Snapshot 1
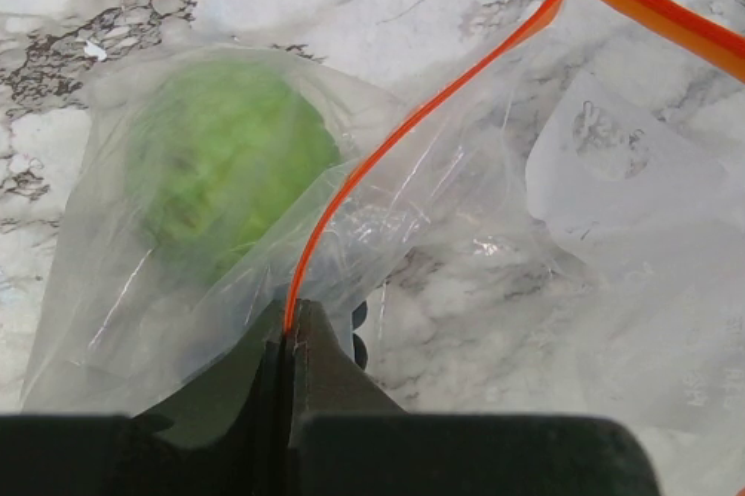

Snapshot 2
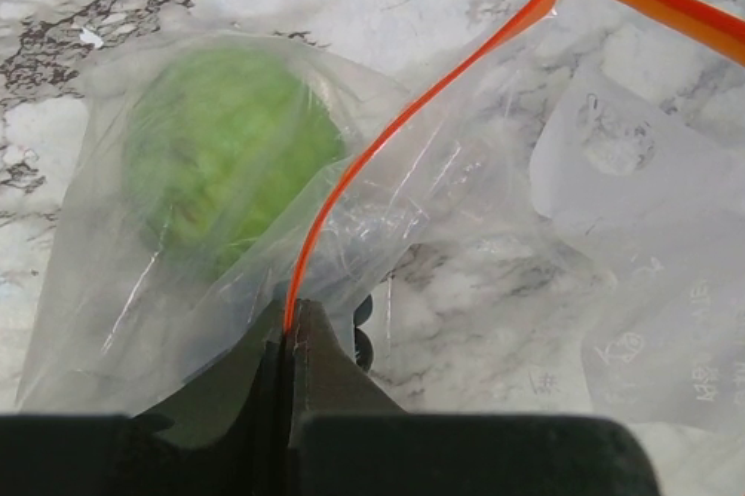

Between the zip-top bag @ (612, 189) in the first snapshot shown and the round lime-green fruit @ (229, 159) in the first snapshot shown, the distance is 19.8 centimetres.
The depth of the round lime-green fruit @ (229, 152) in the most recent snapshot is 21.0 centimetres.
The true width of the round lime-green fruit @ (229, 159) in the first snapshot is 8.0 centimetres.
